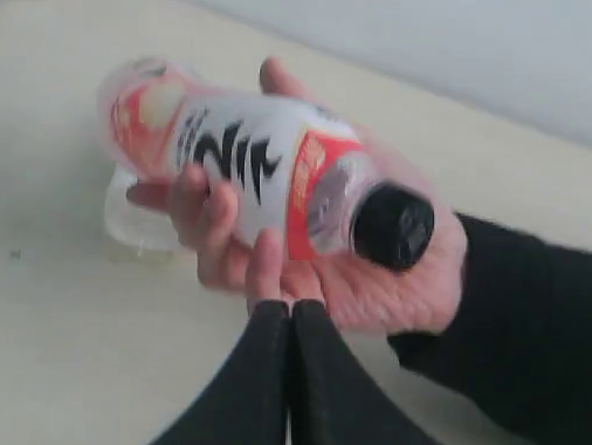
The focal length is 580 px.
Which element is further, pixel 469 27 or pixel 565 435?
pixel 469 27

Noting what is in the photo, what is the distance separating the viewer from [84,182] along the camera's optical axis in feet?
1.525

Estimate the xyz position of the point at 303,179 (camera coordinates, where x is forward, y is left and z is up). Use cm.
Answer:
(21.5, -0.3, 1.6)

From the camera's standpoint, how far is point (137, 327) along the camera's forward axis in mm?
392

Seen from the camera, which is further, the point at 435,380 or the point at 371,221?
the point at 435,380

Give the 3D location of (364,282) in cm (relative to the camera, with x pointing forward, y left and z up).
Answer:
(26.8, -3.1, -2.8)

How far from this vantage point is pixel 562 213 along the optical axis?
21.02 inches

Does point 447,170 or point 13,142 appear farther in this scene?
point 447,170

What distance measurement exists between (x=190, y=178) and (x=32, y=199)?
0.258 meters

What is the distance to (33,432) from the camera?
0.339 metres

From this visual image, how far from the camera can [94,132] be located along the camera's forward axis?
0.502m

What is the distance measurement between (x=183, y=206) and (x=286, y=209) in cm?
5.4

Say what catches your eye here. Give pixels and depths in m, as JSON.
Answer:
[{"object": "pink-white bottle", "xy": [255, 164], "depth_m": 0.222}]

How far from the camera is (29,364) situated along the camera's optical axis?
364 mm

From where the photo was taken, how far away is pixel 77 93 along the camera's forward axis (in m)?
0.531

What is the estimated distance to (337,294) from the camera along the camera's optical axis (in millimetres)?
265

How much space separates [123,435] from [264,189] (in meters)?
0.205

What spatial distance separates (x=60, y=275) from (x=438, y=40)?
432 mm
